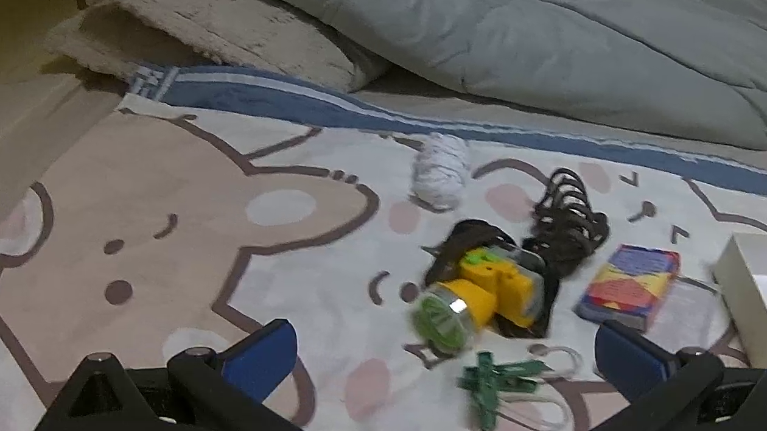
The white yarn ball narrower than 9 cm?
A. No
B. Yes
B.
Pick right or left: where is the colourful small box located at (630, 282) relative to the yellow headlamp in the photo?
A. right
B. left
A.
Is the white yarn ball to the right of the colourful small box located at (630, 282) or to the left of it, in the image?
A. right
B. left
B.
Which way does the colourful small box located at (630, 282) have to go in the picture to reach the white yarn ball? Up or down?
A. down
B. up
B.
Assuming the yellow headlamp stays put, should the white yarn ball be carried down or up in the picture to reach it?
A. up
B. down
B.
